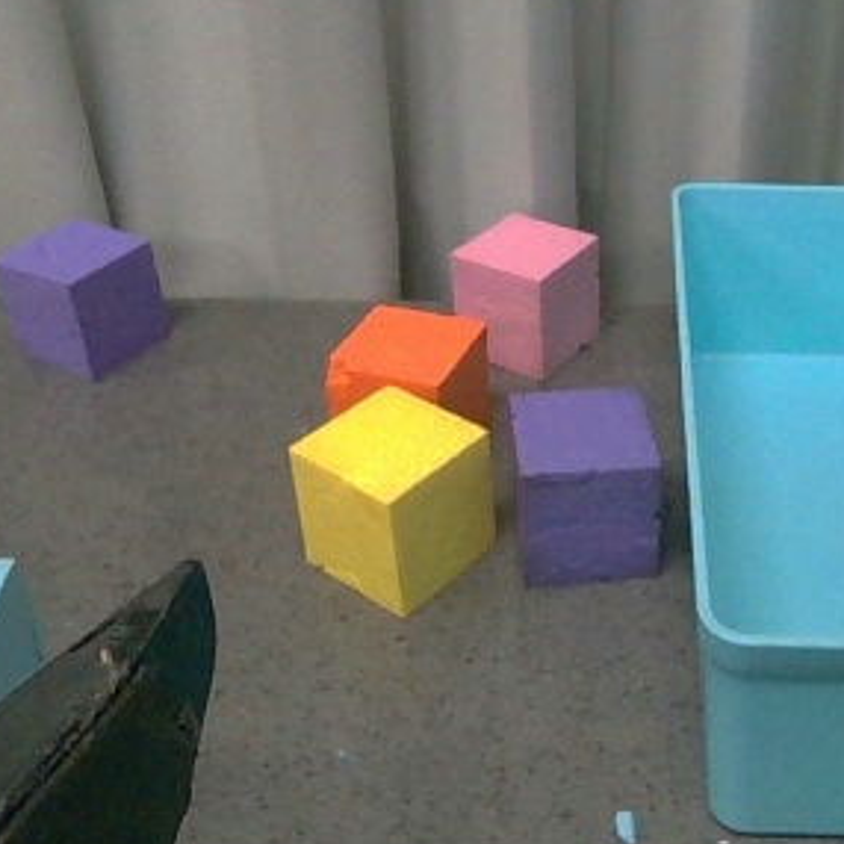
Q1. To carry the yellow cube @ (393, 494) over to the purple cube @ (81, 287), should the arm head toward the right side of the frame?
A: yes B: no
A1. B: no

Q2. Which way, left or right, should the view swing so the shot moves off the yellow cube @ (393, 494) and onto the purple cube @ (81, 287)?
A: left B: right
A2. A: left

